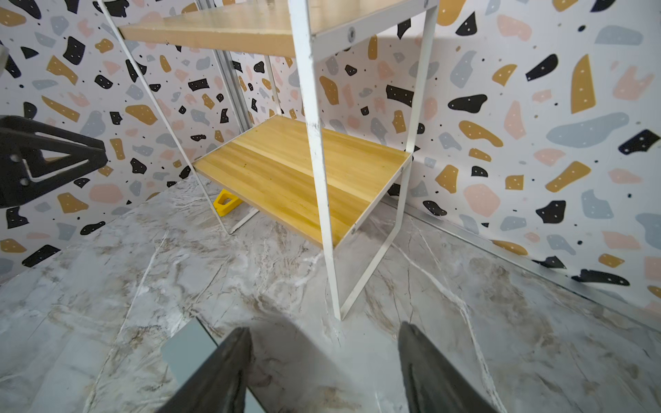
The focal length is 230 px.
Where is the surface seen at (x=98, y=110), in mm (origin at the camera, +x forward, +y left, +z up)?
(524, 516, 200)

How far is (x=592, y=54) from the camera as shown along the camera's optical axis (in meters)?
0.247

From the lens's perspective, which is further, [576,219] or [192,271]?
[192,271]

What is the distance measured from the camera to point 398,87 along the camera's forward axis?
0.402 m

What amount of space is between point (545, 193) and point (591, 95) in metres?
0.129

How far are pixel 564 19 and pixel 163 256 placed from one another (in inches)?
26.91

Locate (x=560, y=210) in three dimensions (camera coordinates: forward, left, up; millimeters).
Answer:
(339, -345, -7)

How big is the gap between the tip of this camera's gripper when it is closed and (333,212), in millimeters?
182

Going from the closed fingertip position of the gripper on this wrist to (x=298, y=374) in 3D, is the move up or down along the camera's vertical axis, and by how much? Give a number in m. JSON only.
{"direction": "down", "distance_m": 0.158}

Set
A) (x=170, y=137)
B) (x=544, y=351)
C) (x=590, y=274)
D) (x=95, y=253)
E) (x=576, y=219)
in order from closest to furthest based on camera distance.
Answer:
(x=544, y=351) < (x=576, y=219) < (x=590, y=274) < (x=95, y=253) < (x=170, y=137)

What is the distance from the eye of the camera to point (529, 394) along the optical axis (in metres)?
0.267

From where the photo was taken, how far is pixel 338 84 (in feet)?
1.563

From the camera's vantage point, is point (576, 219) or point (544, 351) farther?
point (576, 219)

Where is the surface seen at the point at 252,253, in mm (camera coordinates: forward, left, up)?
(448, 143, -88)

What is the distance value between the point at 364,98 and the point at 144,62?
0.532m

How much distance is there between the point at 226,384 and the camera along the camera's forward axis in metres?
0.075

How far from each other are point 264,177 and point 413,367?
291 millimetres

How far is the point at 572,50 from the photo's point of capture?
254mm

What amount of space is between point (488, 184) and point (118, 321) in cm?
65.1

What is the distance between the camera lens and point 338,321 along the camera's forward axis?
344 mm

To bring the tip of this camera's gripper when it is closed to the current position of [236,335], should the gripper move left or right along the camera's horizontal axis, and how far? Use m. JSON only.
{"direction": "left", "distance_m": 0.034}

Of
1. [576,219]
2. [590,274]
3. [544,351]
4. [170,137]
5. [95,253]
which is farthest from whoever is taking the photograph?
[170,137]

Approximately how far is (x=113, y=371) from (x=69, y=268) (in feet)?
0.905

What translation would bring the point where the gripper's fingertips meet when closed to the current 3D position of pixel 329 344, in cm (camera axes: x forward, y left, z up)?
(22.9, -0.5, -13.2)

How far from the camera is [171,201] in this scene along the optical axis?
1.915 ft

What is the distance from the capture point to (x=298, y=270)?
412 mm

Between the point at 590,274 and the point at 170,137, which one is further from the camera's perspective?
the point at 170,137
